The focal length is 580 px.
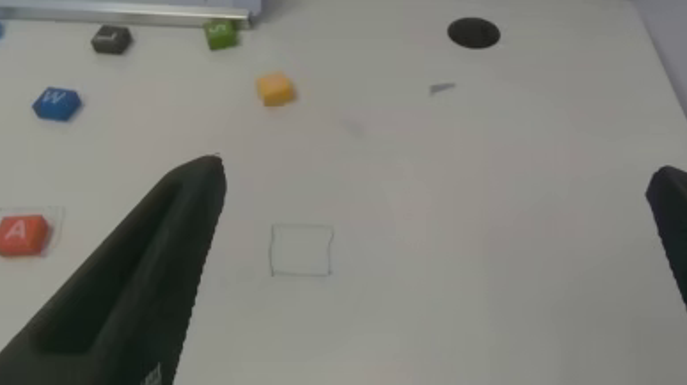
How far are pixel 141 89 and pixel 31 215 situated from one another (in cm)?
17.8

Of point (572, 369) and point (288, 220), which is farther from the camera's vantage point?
point (288, 220)

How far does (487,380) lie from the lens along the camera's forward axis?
385 millimetres

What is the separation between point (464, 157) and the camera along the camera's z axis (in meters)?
0.521

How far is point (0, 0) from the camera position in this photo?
0.685 meters

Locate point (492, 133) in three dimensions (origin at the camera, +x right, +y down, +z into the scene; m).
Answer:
(0.142, -0.055, 0.538)

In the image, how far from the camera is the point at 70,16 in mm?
679

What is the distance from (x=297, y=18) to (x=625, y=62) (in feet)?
1.204

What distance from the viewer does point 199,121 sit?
0.566 m

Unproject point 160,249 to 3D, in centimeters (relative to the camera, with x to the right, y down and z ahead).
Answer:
(-3.0, 0.9, 9.7)

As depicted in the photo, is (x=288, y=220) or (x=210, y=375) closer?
(x=210, y=375)

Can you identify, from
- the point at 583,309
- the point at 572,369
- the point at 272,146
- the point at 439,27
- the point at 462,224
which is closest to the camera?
the point at 572,369

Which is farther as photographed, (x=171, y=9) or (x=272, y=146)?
(x=171, y=9)

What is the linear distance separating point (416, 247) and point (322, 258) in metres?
0.075

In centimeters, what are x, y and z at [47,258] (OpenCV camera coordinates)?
(-23.3, 5.2, 47.2)

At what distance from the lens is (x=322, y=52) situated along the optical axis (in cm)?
63.0

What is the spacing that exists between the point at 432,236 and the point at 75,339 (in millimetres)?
397

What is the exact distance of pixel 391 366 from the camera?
0.397 meters

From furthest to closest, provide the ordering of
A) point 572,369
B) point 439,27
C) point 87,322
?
point 439,27, point 572,369, point 87,322

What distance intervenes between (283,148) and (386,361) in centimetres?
22.7

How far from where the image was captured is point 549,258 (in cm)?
44.5

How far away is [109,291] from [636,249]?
1.467ft

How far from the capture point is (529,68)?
599 millimetres
